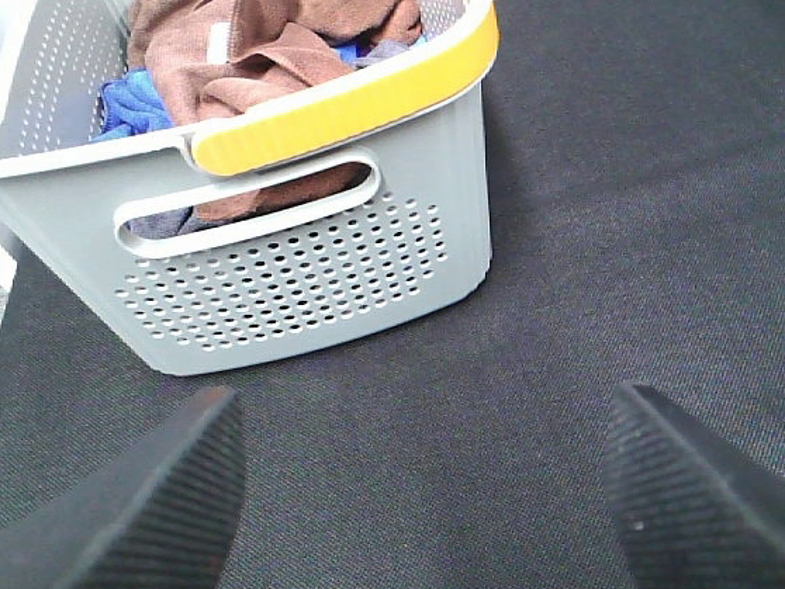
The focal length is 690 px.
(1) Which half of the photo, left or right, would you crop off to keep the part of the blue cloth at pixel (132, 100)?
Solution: Right
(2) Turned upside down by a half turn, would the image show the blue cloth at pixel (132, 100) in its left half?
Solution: No
